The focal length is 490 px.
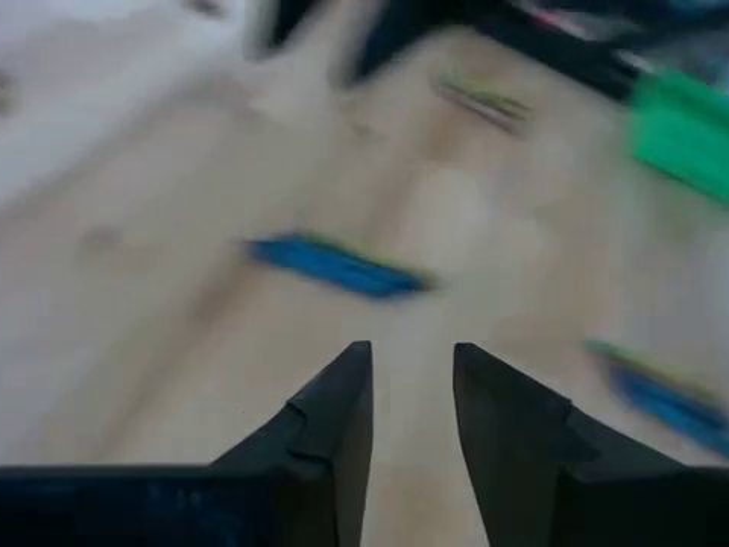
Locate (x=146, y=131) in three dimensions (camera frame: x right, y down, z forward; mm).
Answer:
(-138, -90, 312)

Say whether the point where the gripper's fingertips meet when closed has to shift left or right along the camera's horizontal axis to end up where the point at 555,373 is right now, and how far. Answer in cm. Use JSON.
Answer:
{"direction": "right", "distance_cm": 10.0}

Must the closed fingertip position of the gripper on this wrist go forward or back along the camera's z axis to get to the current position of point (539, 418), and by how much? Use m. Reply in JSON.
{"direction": "back", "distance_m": 0.039}

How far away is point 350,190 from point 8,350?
0.209 meters

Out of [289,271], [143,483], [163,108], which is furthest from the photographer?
[163,108]

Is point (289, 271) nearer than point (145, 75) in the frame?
Yes

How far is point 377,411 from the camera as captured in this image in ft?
0.781

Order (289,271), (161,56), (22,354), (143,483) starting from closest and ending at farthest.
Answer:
(143,483) < (22,354) < (289,271) < (161,56)

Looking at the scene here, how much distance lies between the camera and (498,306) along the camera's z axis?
0.306 metres

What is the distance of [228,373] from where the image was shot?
22.8 centimetres

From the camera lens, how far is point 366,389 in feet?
0.274

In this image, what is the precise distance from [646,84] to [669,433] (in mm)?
393

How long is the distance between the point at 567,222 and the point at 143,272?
1.004 feet

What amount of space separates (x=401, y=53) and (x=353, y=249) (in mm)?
138

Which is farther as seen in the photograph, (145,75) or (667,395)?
(145,75)

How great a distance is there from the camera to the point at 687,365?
12.70 inches

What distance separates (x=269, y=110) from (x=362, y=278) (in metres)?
0.164

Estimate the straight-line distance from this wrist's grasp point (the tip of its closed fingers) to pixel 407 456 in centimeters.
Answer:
13.6

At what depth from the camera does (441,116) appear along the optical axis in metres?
0.432

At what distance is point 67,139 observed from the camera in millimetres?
289

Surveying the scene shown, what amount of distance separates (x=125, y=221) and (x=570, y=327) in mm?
272

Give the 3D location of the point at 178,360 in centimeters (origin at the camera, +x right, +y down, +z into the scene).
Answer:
(-8.5, 4.0, 22.5)

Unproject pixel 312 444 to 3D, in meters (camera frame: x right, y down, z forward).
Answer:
(-0.007, 0.022, 0.063)

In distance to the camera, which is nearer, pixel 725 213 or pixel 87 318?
pixel 87 318

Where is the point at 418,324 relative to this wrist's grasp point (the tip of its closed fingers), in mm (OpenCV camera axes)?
(19, 9, 170)

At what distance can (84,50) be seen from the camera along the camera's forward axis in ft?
1.130

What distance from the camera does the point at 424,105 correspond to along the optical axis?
0.435 metres
